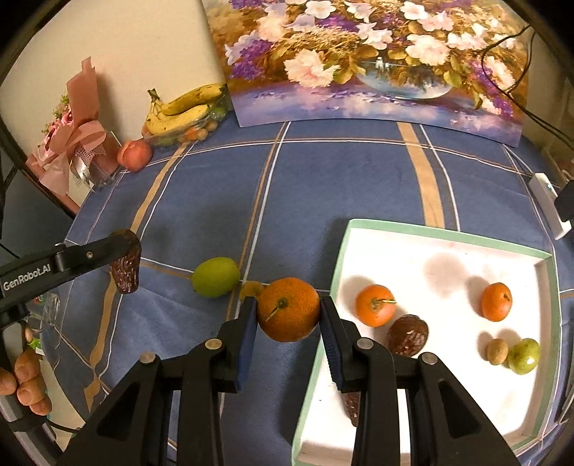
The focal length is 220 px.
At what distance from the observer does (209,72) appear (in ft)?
1.130

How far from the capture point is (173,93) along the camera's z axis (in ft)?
1.230

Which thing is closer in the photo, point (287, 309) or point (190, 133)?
point (287, 309)

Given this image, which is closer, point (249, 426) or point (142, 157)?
point (249, 426)

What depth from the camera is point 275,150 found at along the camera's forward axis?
31.2cm

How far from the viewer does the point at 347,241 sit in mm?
192

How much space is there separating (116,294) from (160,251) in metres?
0.110

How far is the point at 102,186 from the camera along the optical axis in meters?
0.455

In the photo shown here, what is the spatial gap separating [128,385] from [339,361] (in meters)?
0.076

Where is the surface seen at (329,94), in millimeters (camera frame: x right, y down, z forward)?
(72, -252, 297)

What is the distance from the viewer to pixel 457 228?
0.638 ft

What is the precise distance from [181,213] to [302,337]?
26.8 cm

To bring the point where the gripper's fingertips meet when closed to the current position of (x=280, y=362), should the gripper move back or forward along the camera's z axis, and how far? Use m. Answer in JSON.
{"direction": "forward", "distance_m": 0.052}

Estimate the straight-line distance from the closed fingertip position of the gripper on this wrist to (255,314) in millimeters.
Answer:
26

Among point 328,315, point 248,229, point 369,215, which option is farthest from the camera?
point 248,229

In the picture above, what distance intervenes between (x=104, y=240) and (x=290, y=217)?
0.625ft

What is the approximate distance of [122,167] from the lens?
455 millimetres

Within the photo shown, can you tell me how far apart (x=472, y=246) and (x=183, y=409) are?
0.263m

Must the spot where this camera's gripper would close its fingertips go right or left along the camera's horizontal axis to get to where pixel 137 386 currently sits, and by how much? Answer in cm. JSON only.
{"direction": "left", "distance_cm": 5.1}

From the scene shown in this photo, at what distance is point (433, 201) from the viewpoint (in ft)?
0.702

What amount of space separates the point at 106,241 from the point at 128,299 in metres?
0.175

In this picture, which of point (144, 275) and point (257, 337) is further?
point (144, 275)

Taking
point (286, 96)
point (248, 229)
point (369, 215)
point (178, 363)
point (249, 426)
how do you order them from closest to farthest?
point (178, 363) < point (249, 426) < point (369, 215) < point (248, 229) < point (286, 96)

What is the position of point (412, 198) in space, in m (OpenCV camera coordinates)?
(0.147, -0.055, 0.222)

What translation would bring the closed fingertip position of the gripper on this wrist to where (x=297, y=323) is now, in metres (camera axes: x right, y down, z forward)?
(0.005, 0.002, -0.025)

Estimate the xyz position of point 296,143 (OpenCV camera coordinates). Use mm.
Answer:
(17, -157, 311)

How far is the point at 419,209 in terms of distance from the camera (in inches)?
8.46
